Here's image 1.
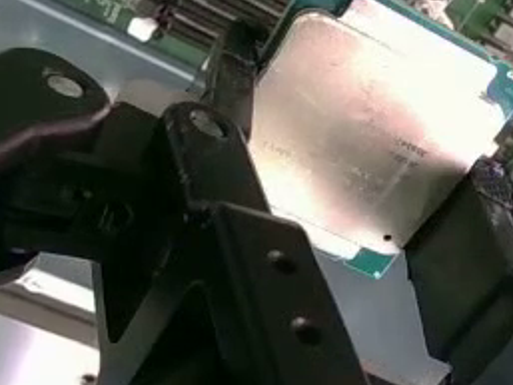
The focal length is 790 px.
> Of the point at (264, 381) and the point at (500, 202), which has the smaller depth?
The point at (264, 381) is nearer the lens.
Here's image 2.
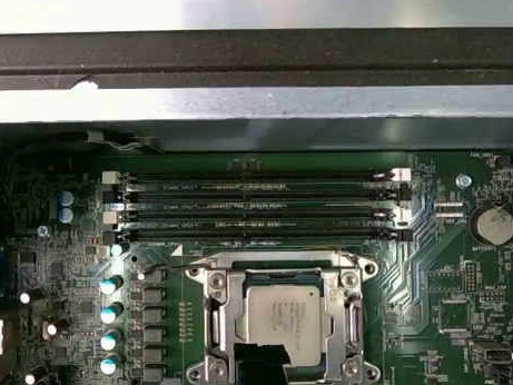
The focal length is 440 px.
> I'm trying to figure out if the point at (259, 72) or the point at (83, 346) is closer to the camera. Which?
the point at (259, 72)
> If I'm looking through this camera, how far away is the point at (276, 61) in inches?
That's 3.5 inches.
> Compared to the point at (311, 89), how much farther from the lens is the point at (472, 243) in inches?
The gap is 6.1 inches.
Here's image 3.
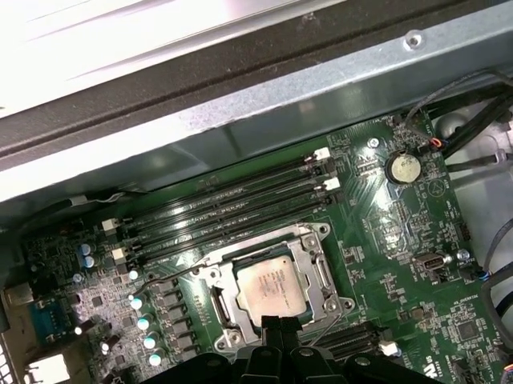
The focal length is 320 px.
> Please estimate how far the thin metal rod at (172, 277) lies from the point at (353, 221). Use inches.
Best guess: 5.0 inches.
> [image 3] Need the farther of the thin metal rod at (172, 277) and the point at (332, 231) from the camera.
That's the point at (332, 231).
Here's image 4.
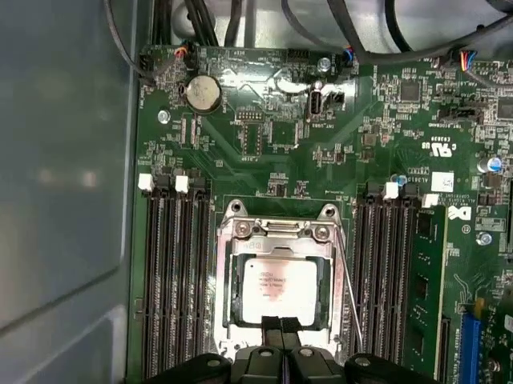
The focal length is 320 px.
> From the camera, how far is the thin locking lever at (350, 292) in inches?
The depth is 7.4 inches.
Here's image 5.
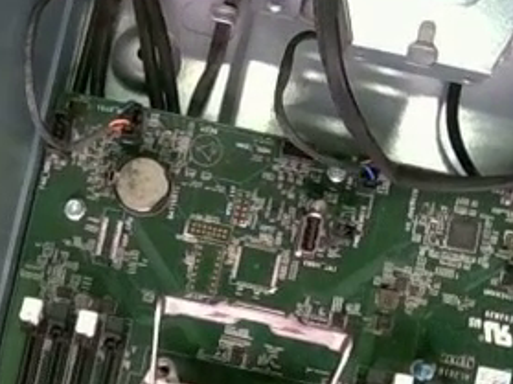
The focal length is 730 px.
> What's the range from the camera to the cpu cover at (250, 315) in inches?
It's roughly 9.7 inches from the lens.
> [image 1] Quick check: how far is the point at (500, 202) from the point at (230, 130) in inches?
About 2.3 inches.
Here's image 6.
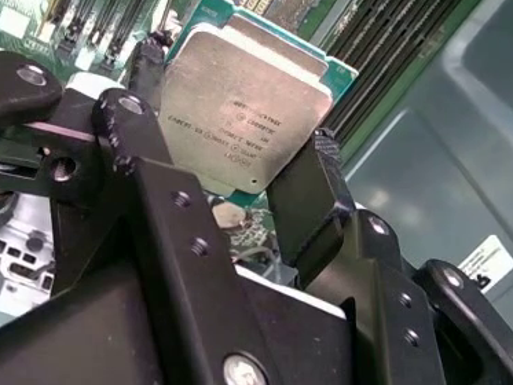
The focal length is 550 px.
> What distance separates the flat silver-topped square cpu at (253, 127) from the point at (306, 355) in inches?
Looks like 3.0 inches.
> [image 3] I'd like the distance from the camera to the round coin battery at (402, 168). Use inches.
I'd say 8.5 inches.
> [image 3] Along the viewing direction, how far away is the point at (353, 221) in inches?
Roughly 8.7 inches from the viewpoint.
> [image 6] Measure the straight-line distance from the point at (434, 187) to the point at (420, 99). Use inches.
Best guess: 2.1 inches.
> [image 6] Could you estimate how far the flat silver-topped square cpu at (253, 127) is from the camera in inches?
About 5.9 inches from the camera.
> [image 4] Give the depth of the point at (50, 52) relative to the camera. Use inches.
Maybe 4.6 inches.
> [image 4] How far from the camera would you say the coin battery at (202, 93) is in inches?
Roughly 7.3 inches.
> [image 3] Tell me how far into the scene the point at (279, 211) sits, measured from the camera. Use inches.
It's roughly 8.7 inches from the lens.
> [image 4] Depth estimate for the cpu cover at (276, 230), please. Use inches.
7.3 inches or so.
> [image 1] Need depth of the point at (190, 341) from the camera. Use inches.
The depth is 3.6 inches.
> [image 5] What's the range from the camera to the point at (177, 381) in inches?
10.3 inches.
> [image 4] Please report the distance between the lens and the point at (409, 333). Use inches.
Roughly 7.1 inches from the viewpoint.
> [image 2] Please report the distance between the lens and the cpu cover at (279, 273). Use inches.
9.3 inches.
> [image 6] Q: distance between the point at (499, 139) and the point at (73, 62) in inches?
approx 7.5 inches
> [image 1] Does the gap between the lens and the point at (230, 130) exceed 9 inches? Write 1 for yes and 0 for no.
0
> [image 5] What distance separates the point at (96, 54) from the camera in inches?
Depth: 11.9 inches.
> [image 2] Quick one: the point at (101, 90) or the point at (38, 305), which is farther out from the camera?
It's the point at (38, 305).
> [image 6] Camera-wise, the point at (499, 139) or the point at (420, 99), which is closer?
The point at (499, 139) is nearer the lens.
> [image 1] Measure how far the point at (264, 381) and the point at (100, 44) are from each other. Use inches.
10.2 inches
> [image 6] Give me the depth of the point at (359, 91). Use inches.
Approximately 10.8 inches.
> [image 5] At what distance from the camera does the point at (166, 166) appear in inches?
I'd say 10.9 inches.
